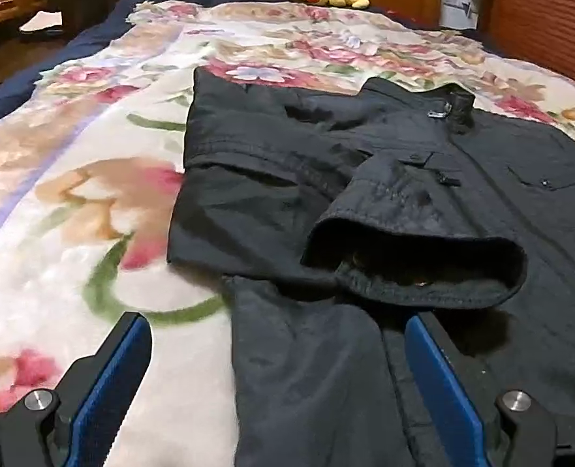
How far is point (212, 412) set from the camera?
15.8cm

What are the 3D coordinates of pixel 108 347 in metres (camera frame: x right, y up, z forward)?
(-0.044, -0.029, 0.091)

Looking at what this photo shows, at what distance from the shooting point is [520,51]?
1.22 meters

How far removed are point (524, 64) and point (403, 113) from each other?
72.3 centimetres

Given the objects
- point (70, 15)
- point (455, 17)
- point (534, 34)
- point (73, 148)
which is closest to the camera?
point (73, 148)

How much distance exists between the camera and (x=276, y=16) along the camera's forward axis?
1223 millimetres

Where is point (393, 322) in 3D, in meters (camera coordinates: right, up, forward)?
(0.055, -0.047, 0.203)

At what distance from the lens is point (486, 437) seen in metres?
0.07

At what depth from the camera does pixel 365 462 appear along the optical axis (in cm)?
13.6

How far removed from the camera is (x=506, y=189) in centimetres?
36.1

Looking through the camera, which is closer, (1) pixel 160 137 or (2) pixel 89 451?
(2) pixel 89 451

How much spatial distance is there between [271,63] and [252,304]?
593 mm

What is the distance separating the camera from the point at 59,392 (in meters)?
0.07

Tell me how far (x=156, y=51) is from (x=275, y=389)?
2.576ft

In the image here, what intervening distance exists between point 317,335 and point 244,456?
0.246ft

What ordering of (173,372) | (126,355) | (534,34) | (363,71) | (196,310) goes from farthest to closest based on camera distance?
(534,34) → (363,71) → (196,310) → (173,372) → (126,355)

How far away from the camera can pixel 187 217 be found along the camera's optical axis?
9.83 inches

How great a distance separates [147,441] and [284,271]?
0.382 feet

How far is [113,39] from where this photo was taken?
85.9 centimetres

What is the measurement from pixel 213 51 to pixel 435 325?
0.75 m

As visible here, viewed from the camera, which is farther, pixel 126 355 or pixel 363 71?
pixel 363 71

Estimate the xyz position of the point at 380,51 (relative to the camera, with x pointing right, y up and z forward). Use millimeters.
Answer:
(239, 460, 936)

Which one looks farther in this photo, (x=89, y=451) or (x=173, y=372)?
(x=173, y=372)
